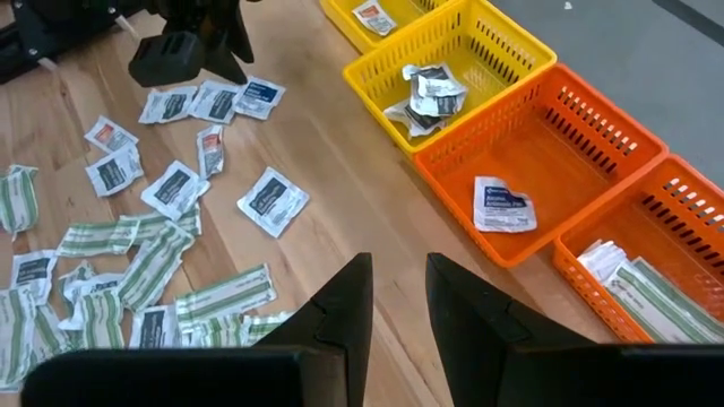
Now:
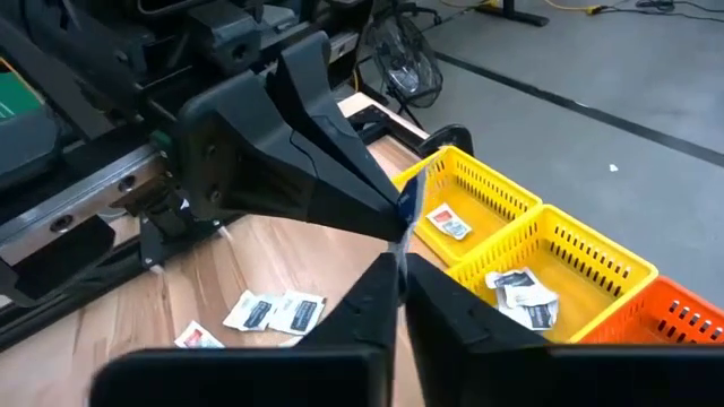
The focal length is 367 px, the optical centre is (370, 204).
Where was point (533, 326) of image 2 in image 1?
[439, 113]
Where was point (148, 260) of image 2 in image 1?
[33, 51]
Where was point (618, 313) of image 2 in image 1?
[510, 98]
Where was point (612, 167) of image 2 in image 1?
[567, 4]
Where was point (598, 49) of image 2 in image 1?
out of view
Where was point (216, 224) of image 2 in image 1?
[112, 12]
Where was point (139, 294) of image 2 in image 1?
[33, 92]
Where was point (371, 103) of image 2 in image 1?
out of view
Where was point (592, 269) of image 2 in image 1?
[503, 64]
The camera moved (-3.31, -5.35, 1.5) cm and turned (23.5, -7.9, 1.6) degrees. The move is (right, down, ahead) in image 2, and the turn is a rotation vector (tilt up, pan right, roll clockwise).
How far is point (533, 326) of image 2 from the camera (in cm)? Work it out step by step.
Same point in image 1: (439, 113)
Lens distortion: small
Without the rotation = (439, 113) rotated by (-23.5, 7.9, -1.6) degrees = (492, 263)
Disparity in y = 263 - 326 = -63 px
Pixels from centre = 263 - 204 = 59 px
Depth = (focal length * move down - pixels from centre * move ahead) / disparity = (367 * (-5.35) - 59 * 1.5) / (-63) = (-1963.45 - 88.5) / (-63) = -2051.95 / (-63) = 32.6 cm
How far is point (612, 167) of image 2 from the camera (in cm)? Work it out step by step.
Same point in image 1: (567, 4)
Lens distortion: small
Without the rotation = (567, 4) rotated by (-23.5, 7.9, -1.6) degrees = (603, 158)
Disparity in x = 603 - 612 = -9 px, too small to triangulate
Estimated depth ≈ 162.3 cm
